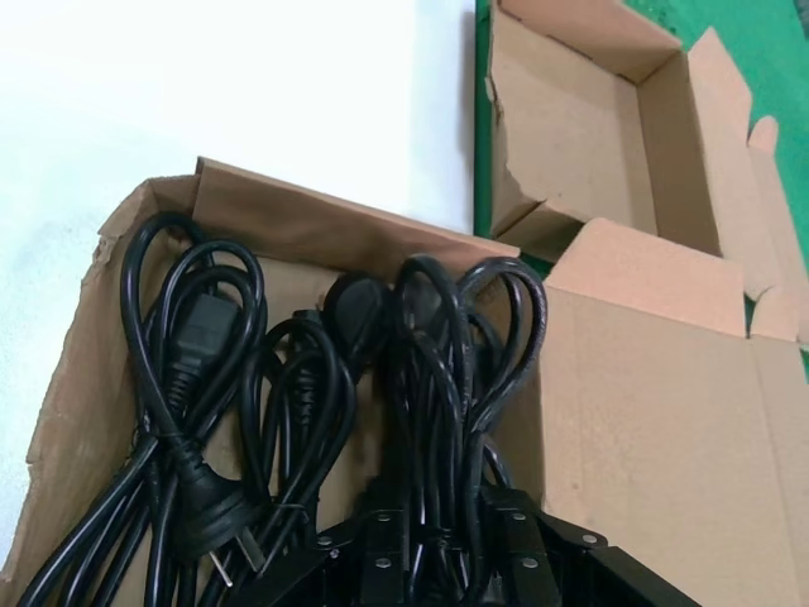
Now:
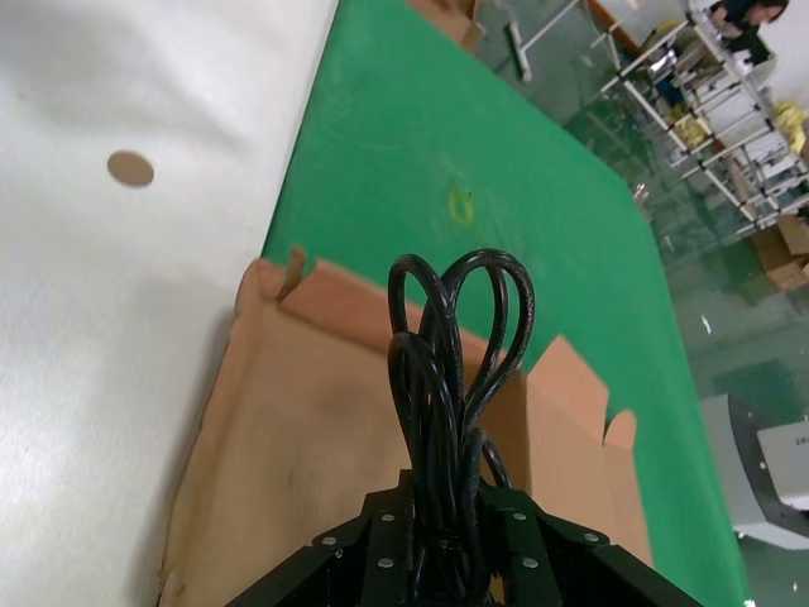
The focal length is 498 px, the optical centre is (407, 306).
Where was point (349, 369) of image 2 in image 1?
[551, 55]
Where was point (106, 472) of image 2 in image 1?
[430, 90]
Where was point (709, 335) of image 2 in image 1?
out of view
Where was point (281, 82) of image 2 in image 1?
out of view
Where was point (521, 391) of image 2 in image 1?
[683, 64]
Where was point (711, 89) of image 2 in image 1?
out of view
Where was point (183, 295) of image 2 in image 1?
[439, 0]
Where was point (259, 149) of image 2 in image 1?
out of view
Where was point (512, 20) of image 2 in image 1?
out of view
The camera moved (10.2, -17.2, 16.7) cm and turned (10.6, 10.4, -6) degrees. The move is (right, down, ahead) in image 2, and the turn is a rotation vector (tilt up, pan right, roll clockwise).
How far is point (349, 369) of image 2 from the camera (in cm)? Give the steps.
Same point in image 1: (551, 55)
Lens distortion: small
Corrected for the turn = (551, 55) rotated by (-10.6, -10.4, 6) degrees = (469, 178)
Disparity in y = 178 - 369 = -191 px
Pixels from centre = 178 - 306 = -128 px
Depth = (focal length * move down - pixels from centre * move ahead) / disparity = (498 * (-17.2) - (-128) * 16.7) / (-191) = (-8565.6 - (-2137.6)) / (-191) = -6428 / (-191) = 33.7 cm
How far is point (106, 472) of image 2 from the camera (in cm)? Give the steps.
Same point in image 1: (430, 90)
Lens distortion: small
Corrected for the turn = (430, 90) rotated by (-10.6, -10.4, 6) degrees = (357, 191)
Disparity in y = 191 - 472 = -281 px
Pixels from centre = 191 - 306 = -115 px
Depth = (focal length * move down - pixels from centre * move ahead) / disparity = (498 * (-17.2) - (-115) * 16.7) / (-281) = (-8565.6 - (-1920.5)) / (-281) = -6645.1 / (-281) = 23.6 cm
